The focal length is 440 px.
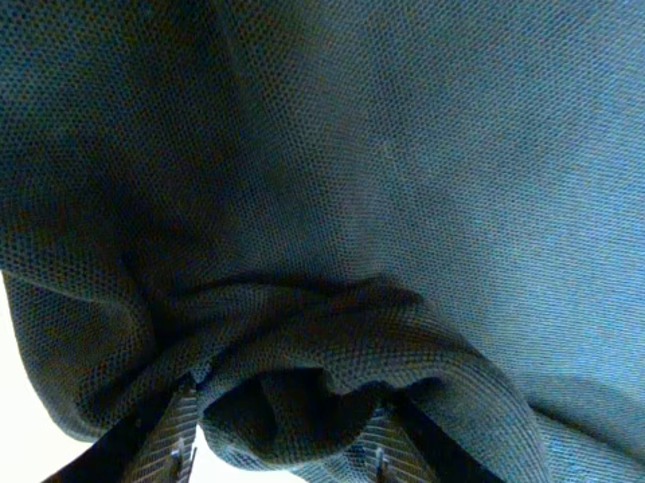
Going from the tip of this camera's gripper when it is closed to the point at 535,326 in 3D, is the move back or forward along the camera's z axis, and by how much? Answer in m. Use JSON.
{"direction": "forward", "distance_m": 0.018}

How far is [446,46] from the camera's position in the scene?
82 mm

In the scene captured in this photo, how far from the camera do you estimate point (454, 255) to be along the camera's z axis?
4.00 inches

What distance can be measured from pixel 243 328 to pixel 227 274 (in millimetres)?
12

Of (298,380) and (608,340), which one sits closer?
(298,380)

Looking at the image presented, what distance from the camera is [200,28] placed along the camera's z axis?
2.91 inches

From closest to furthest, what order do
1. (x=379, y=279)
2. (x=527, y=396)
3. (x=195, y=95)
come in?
(x=195, y=95)
(x=379, y=279)
(x=527, y=396)

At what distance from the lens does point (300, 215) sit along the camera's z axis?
0.299 ft

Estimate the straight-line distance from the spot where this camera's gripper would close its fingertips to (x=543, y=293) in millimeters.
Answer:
67

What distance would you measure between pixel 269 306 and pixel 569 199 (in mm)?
69

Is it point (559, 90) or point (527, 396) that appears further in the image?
point (527, 396)

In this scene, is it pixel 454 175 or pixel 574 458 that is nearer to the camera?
pixel 454 175

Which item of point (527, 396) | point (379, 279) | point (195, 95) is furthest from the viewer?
point (527, 396)

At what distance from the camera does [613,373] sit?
0.12m

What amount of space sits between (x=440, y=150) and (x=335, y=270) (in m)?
0.03

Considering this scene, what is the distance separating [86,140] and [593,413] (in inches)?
5.66

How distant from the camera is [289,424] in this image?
3.46 inches

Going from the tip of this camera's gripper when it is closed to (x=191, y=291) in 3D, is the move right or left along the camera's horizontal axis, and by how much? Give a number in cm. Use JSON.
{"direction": "left", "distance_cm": 1.8}

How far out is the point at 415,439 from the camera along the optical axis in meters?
0.07

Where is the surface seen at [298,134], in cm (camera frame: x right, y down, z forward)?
(-0.5, -2.0, 8.4)

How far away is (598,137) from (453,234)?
0.03 metres

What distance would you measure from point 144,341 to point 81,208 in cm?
2.8

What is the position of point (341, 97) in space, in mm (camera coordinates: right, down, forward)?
(3, -27, 83)

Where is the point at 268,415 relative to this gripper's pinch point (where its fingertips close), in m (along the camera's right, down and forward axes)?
(-0.002, 0.003, -0.004)

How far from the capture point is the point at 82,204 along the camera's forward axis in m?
0.08

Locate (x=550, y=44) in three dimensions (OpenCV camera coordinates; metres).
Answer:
(0.042, -0.036, 0.084)

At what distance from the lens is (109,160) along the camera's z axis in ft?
0.26
